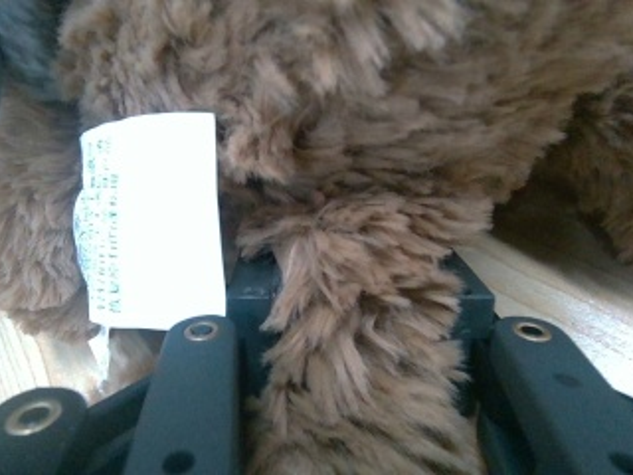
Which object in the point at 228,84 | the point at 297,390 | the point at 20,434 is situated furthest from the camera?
the point at 228,84

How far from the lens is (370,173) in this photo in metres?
0.08

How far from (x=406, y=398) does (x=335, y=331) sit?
16mm

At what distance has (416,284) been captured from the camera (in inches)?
3.08

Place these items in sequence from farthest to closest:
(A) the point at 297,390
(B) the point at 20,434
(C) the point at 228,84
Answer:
(C) the point at 228,84
(A) the point at 297,390
(B) the point at 20,434

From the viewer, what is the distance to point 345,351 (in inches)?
2.91

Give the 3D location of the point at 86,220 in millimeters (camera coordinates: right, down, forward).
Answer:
(-50, -4, 91)

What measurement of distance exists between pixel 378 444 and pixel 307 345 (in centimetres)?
2.0

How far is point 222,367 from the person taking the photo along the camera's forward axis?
0.215 feet

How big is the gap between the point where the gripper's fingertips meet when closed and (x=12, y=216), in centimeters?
9.4

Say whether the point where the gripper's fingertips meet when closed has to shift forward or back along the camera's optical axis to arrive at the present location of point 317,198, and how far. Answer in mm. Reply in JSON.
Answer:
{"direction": "back", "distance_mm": 28}

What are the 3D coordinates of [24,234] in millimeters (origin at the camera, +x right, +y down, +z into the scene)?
(-84, -1, 121)

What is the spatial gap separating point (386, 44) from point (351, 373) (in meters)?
0.05

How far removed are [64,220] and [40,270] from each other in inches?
0.68

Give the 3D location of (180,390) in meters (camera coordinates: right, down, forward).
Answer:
(-0.019, 0.022, 0.060)

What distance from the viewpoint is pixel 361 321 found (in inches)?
3.01

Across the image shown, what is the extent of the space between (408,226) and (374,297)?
0.052ft

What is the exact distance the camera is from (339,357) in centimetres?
7.4

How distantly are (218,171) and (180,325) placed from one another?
3.0cm

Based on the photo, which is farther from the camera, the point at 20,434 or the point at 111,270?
the point at 111,270

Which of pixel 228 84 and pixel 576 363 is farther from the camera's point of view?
pixel 228 84

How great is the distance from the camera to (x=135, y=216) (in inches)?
3.35

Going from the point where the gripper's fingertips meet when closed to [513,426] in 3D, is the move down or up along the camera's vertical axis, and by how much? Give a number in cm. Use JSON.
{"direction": "down", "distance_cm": 2.2}

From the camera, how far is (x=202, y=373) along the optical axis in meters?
0.06

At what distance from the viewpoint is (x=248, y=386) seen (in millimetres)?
79

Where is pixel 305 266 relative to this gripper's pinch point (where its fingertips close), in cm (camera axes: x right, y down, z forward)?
(-0.7, -0.3, -3.4)
